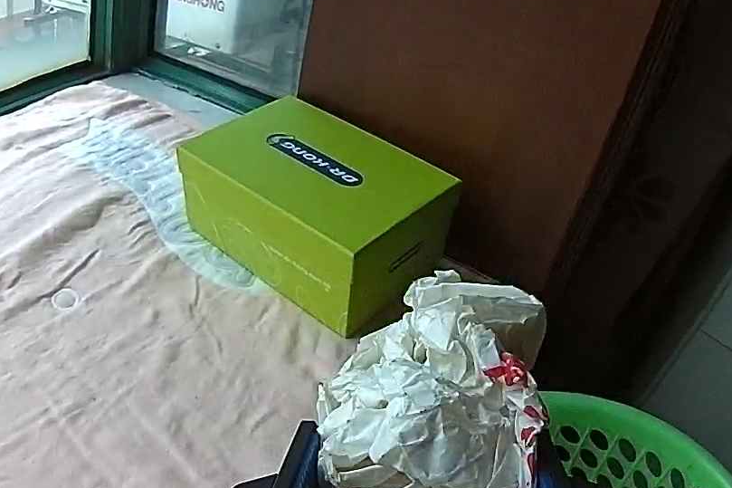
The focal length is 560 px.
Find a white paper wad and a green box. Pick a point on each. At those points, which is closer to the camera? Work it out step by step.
White paper wad: pixel (431, 418), depth ≈ 10.0 cm
Green box: pixel (320, 206), depth ≈ 40.1 cm
Depths: 10.0 < 40.1
Closer: white paper wad
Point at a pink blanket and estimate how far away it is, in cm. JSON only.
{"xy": [34, 369], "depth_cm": 33.2}
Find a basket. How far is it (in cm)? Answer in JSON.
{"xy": [662, 475], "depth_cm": 36.6}
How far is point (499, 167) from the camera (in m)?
0.468
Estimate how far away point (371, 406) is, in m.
0.107
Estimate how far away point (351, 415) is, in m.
0.107
